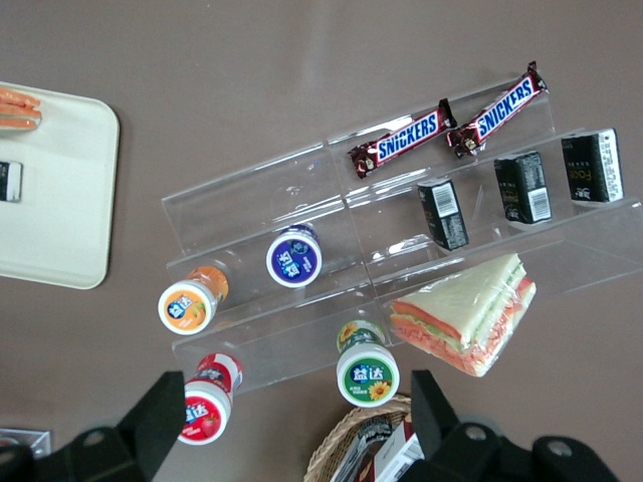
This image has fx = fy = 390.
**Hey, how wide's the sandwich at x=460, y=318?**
0.130m

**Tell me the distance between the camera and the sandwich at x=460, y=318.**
0.322m

